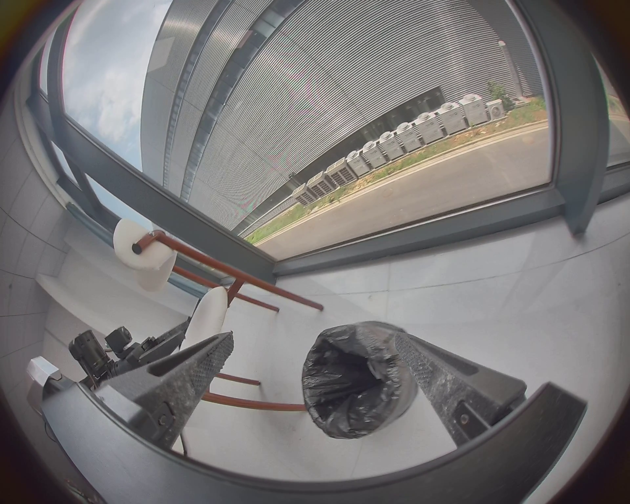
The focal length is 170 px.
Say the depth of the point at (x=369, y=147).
38.2cm.
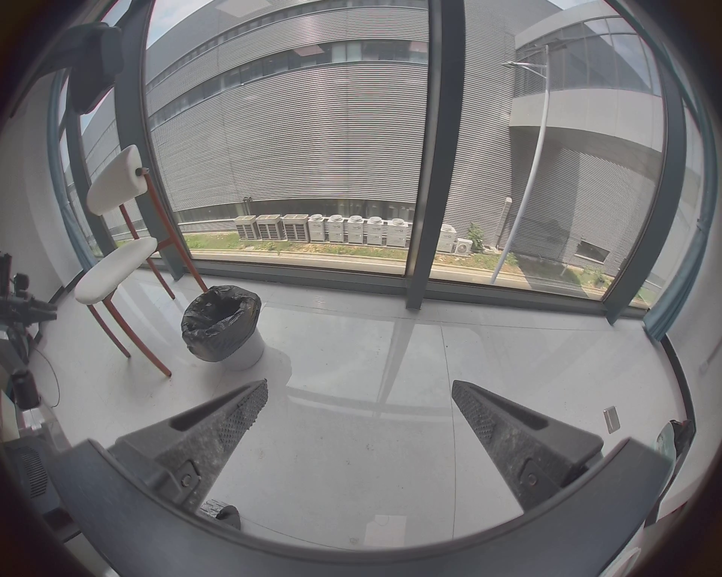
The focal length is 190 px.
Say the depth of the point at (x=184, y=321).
46.9cm.
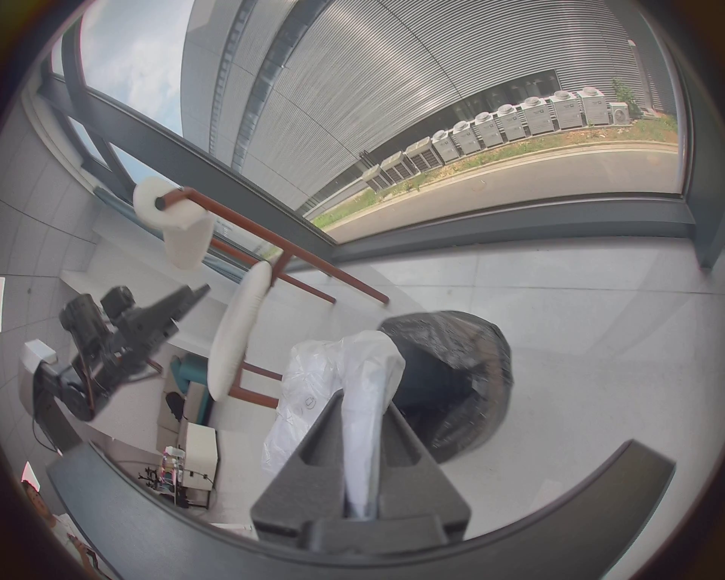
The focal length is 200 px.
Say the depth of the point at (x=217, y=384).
33.1cm.
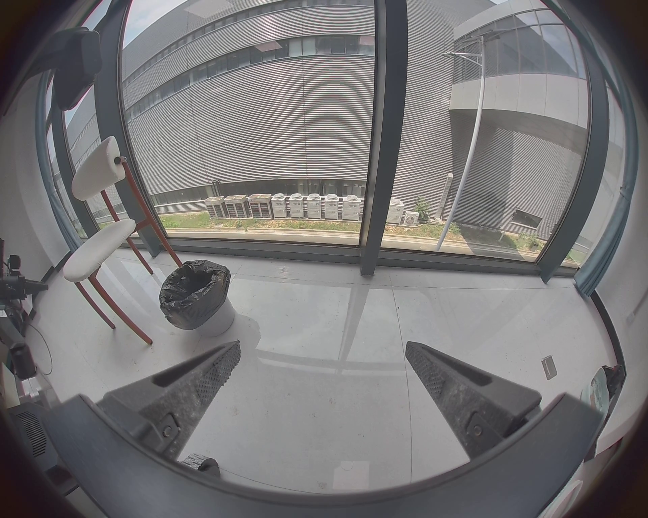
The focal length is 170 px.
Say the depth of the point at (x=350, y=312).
70.0cm.
